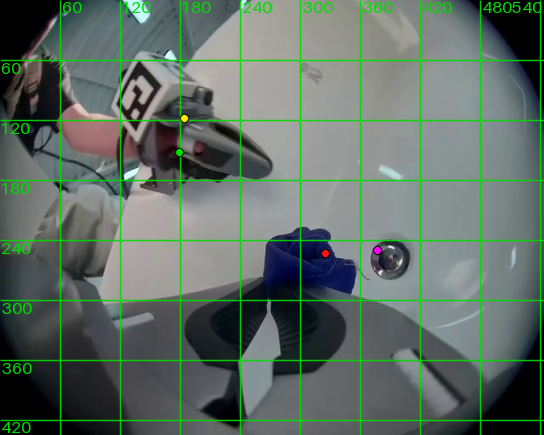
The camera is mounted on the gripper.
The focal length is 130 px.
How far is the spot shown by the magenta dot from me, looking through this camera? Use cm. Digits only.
19.2

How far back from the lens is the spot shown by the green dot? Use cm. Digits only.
10.9

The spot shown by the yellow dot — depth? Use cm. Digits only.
9.5

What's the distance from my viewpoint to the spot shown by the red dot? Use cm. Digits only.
7.5

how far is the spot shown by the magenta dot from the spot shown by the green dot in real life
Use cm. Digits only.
33.3

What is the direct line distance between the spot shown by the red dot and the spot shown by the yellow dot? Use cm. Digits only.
17.1

